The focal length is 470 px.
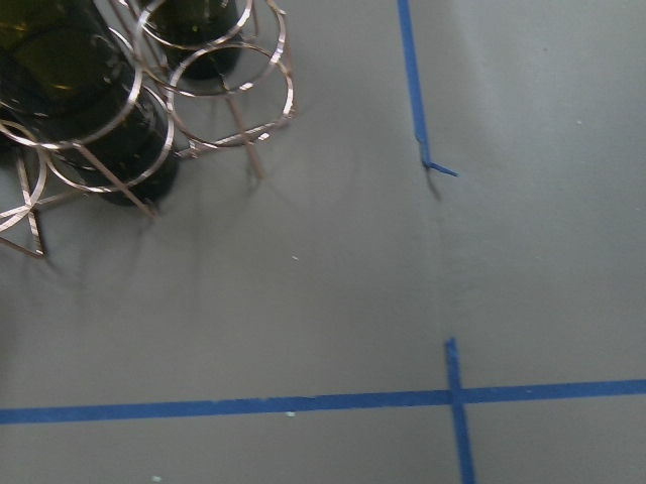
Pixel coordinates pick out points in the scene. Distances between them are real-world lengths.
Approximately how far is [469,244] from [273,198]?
0.509ft

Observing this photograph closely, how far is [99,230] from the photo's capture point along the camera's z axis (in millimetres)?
358

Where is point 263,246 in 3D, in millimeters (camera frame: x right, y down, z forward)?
(-45, 1, 355)

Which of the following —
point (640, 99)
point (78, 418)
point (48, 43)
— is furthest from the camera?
point (640, 99)

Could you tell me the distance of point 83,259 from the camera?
35.2 centimetres

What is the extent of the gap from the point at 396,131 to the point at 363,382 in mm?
200

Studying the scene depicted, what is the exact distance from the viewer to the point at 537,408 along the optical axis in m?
0.32

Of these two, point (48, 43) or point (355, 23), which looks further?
point (355, 23)

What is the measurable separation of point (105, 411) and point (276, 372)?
4.67 inches

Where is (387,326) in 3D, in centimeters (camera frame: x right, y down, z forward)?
(4.6, 5.9, 33.8)

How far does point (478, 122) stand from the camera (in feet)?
1.27

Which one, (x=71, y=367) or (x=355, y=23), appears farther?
(x=355, y=23)

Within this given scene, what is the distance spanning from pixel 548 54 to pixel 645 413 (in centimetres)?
29.7

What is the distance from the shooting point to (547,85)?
1.310 ft

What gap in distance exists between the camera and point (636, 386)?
0.33 metres

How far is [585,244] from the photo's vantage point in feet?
1.17

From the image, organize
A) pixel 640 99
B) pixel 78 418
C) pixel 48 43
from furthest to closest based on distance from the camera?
pixel 640 99 > pixel 78 418 > pixel 48 43

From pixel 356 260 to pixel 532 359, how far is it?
0.14 metres

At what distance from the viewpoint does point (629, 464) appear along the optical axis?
1.020 feet

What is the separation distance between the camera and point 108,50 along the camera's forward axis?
24.9 centimetres

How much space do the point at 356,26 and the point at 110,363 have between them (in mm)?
341

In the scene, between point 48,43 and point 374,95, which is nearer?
point 48,43

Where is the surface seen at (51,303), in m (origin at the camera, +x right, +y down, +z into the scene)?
(-0.198, 0.043, 0.342)
